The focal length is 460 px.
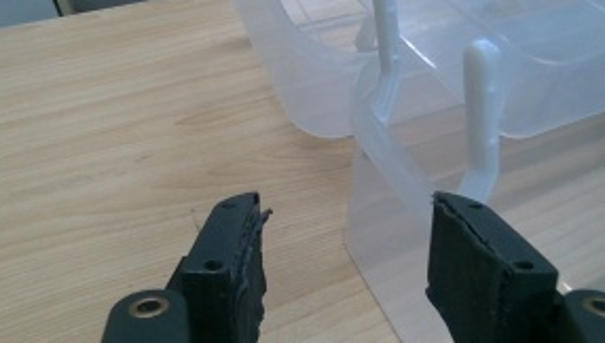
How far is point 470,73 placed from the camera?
140 millimetres

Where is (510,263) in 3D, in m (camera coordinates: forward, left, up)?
(0.073, -0.034, -0.015)

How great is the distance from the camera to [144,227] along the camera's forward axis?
10.56 inches

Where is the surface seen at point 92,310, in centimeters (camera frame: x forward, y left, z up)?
(23.3, 10.9, -7.2)

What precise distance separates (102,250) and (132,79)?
0.158m

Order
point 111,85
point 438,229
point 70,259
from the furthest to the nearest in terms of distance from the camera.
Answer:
1. point 111,85
2. point 70,259
3. point 438,229

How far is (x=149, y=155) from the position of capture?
30.8 centimetres

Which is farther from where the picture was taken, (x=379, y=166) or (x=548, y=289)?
(x=379, y=166)

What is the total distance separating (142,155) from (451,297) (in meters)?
0.259

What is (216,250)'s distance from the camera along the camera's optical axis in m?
0.078

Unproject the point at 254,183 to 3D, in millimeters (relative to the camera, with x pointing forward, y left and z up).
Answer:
(294, 31, -8)

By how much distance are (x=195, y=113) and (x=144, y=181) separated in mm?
70

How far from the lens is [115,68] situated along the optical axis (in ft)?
1.217

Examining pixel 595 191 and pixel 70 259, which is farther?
pixel 595 191

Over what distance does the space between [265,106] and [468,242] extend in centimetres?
27.5

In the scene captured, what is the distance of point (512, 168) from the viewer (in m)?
0.308

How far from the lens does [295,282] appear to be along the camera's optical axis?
246 millimetres

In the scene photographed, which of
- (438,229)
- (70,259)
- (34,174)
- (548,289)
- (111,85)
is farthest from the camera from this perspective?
(111,85)

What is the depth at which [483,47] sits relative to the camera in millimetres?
134

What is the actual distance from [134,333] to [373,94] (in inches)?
5.85

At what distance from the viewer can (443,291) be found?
0.308ft

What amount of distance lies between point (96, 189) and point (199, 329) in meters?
0.242
